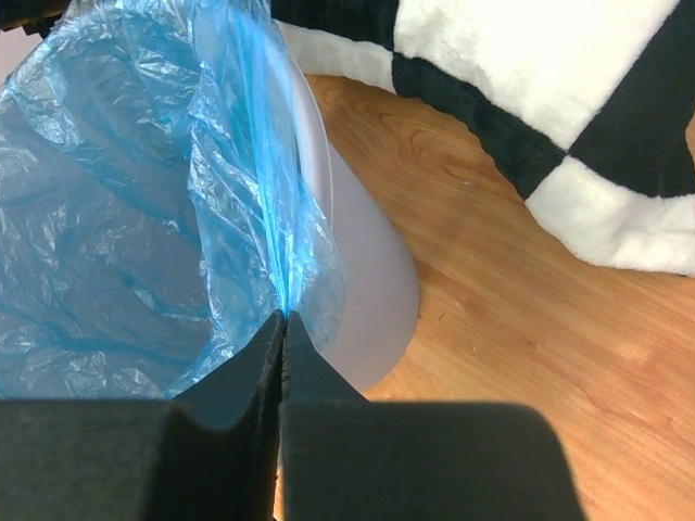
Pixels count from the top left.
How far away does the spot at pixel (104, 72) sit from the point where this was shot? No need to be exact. It's about 24 centimetres away.
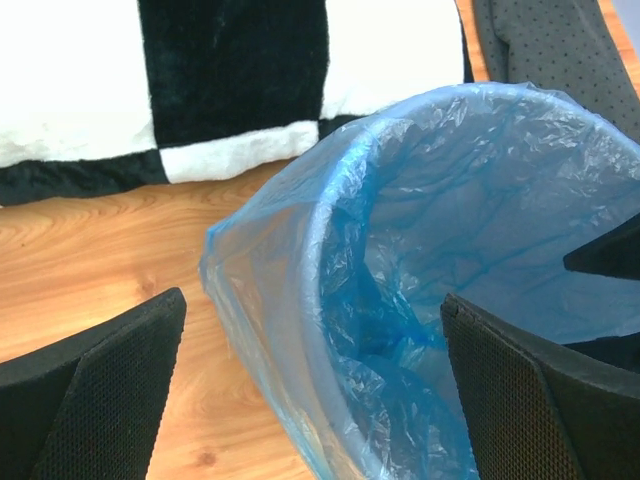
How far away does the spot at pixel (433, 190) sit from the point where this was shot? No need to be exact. It's about 31 centimetres away.
